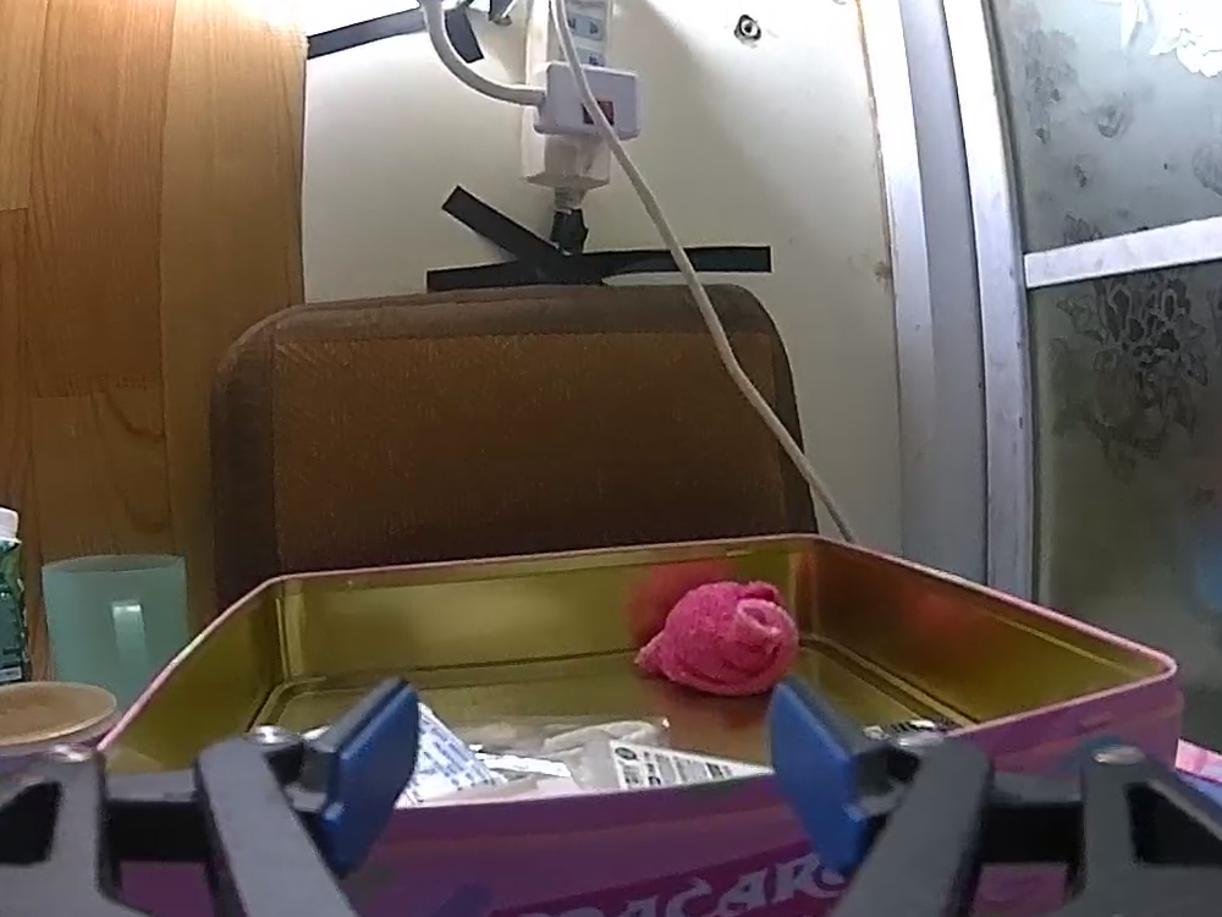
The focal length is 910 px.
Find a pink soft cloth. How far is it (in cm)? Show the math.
Pixel: (724, 636)
Opposite edges: (654, 638), (797, 638)
Apparent size = 797 − 654 = 143 px
Physical size ≈ 6.7 cm
Distance = focal length × physical size / apparent size = 910 × 6.7 / 143 = 42.6 cm
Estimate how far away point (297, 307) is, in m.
0.470
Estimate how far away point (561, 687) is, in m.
0.429
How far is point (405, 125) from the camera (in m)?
0.478
